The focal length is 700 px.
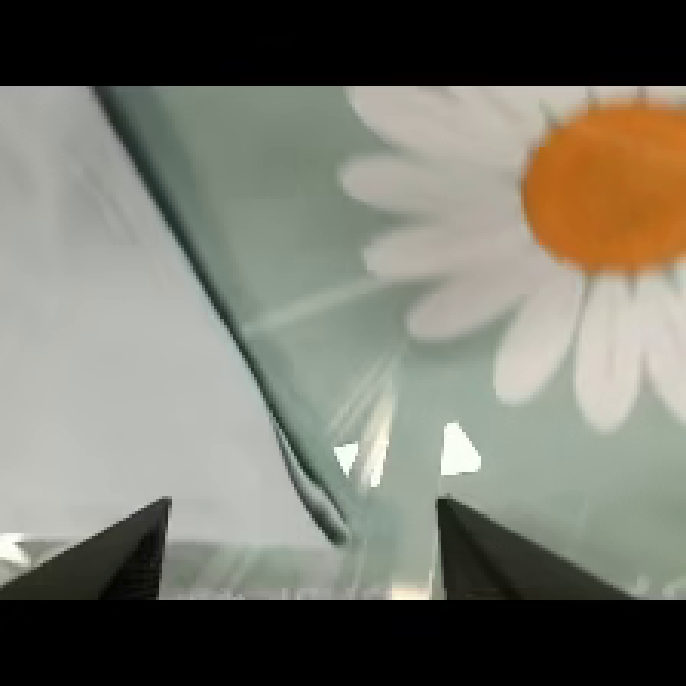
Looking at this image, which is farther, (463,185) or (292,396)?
(292,396)

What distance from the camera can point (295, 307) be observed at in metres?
0.21

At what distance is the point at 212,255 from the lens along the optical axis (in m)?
0.21

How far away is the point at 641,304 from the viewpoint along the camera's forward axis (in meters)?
0.16

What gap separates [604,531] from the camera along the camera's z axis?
0.683 ft

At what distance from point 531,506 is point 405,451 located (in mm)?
41

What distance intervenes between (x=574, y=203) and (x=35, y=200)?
0.546 feet

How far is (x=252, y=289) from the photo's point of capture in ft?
0.70

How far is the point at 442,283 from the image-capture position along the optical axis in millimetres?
182

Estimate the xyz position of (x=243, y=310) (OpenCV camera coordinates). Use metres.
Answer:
(-0.017, -0.022, 0.219)

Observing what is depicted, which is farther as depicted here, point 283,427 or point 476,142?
point 283,427

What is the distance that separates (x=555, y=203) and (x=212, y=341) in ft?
0.39

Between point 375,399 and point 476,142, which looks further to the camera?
point 375,399

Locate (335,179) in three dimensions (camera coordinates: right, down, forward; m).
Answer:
(0.010, -0.051, 0.179)

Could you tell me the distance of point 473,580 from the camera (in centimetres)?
16.8

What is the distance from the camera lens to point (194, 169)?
7.74 inches

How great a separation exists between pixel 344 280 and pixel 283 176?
0.03 metres

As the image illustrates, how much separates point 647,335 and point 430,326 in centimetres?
5.3

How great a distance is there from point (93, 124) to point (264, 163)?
0.06 m

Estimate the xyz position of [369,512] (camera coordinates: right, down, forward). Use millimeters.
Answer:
(26, 47, 251)

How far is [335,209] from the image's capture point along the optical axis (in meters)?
0.18
